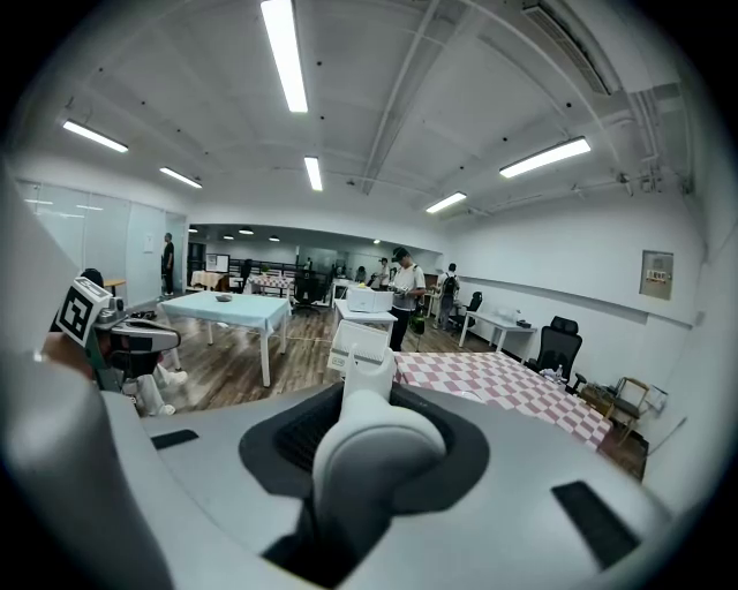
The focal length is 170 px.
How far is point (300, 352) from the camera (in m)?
2.261
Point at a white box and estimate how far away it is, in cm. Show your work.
Location: (360, 300)
Edge pixels: (346, 299), (391, 299)
Apparent size = 391 - 346 = 45 px
Physical size ~ 51.9 cm
Distance = focal length * physical size / apparent size = 170 * 51.9 / 45 = 196.1 cm
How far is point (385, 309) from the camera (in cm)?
202.8
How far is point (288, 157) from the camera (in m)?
2.883
